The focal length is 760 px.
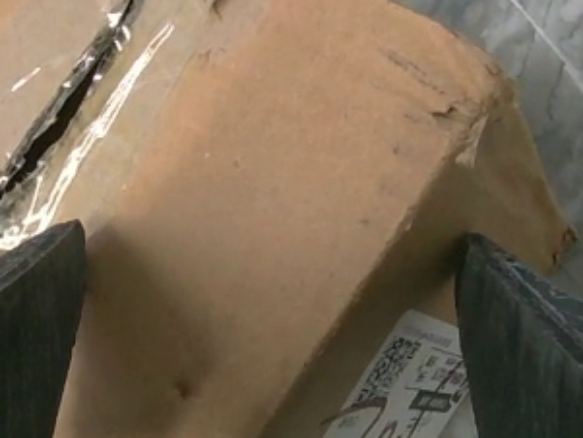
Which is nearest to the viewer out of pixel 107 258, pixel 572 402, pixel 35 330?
pixel 572 402

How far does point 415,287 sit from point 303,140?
3.2cm

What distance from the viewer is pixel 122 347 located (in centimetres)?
13.6

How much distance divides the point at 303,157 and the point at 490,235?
0.144 ft

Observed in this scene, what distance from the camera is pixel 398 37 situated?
127 mm

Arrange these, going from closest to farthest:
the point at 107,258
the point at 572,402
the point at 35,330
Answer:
the point at 572,402, the point at 35,330, the point at 107,258

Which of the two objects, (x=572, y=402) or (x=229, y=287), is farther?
(x=229, y=287)

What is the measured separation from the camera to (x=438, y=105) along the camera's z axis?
0.398 feet

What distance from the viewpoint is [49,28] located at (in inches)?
6.41

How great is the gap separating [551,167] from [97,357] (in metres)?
0.14

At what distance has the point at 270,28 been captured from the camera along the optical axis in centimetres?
13.8

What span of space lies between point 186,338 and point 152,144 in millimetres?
38

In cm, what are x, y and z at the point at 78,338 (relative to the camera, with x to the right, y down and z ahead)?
(-3.9, 2.2, 14.1)

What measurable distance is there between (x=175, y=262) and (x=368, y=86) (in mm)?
46

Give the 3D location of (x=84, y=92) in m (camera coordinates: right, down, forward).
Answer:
(-0.042, -0.026, 0.154)

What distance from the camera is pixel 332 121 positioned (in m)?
0.13

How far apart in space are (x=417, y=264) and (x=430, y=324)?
0.080 ft

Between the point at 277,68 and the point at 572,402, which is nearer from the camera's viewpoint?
the point at 572,402

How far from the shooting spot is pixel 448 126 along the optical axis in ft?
0.39

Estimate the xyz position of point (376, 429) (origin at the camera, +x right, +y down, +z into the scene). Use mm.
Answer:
(18, 43, 160)

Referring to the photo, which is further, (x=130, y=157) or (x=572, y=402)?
(x=130, y=157)

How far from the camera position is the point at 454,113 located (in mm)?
120

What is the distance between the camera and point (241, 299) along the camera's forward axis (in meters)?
0.13
